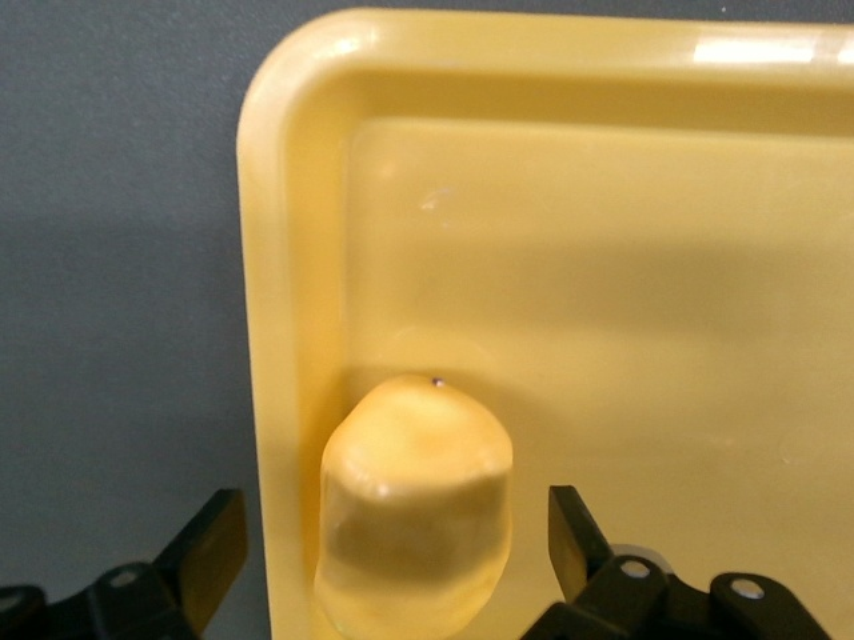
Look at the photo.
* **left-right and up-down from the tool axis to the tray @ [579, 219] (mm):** 60 to the right, 97 up
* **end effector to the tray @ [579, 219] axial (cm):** 1.8
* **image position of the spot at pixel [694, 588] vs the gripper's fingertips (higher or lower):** lower
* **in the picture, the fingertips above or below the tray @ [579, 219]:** below
